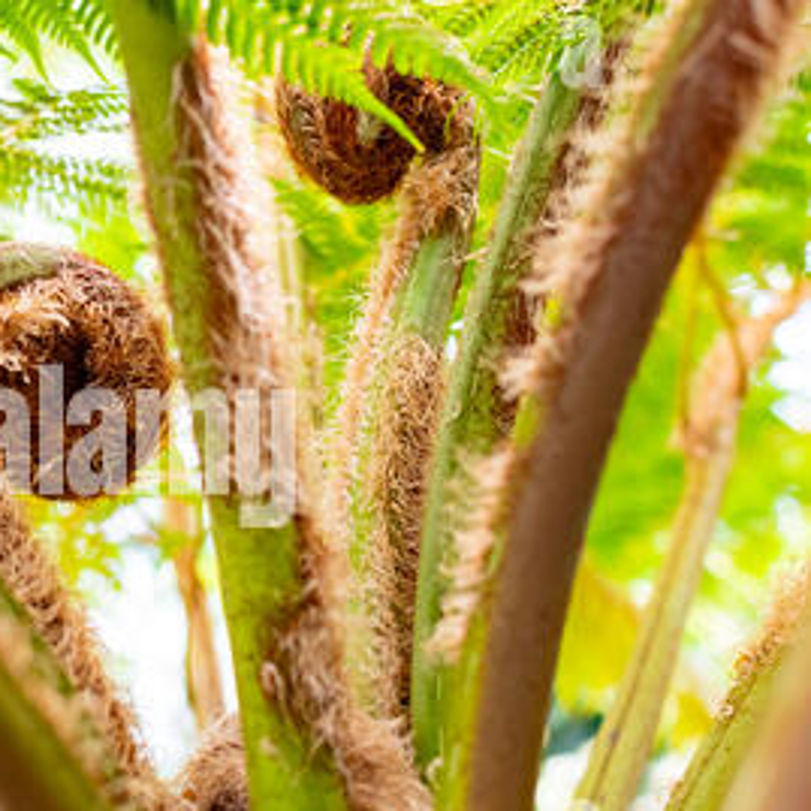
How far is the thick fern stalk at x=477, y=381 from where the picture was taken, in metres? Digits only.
0.814
